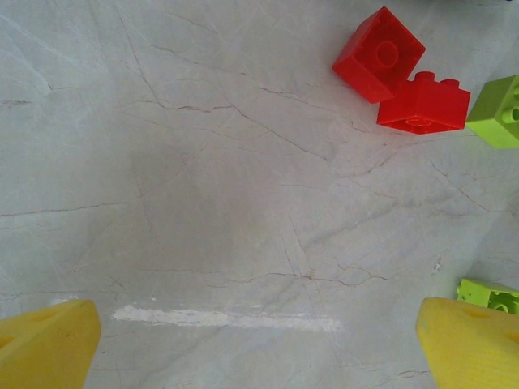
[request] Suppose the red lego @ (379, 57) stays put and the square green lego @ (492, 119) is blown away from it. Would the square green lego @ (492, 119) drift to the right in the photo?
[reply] yes
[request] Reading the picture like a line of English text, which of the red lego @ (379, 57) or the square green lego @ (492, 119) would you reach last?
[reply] the square green lego
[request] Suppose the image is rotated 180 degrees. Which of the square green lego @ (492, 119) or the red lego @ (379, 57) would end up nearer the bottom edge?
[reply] the red lego
